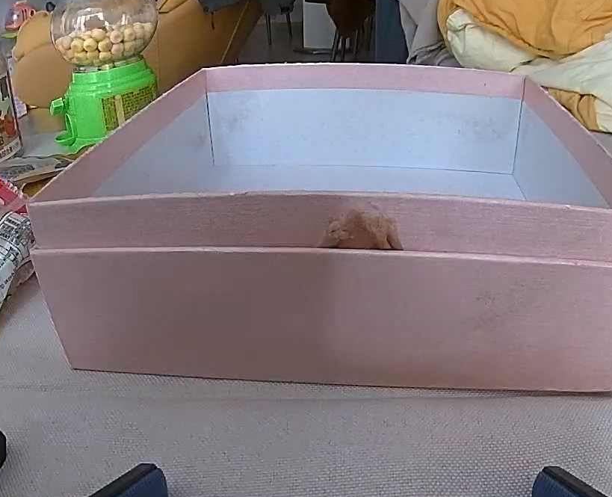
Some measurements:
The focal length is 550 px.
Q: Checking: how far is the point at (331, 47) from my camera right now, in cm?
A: Approximately 340cm.
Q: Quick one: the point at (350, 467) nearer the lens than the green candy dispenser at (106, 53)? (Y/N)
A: Y
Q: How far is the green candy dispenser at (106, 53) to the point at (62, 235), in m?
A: I get 0.28m.
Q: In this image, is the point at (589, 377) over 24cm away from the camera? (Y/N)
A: N
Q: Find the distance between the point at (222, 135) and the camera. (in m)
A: The depth is 0.34m.
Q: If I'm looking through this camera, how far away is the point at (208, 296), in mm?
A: The point at (208, 296) sits about 167mm away.
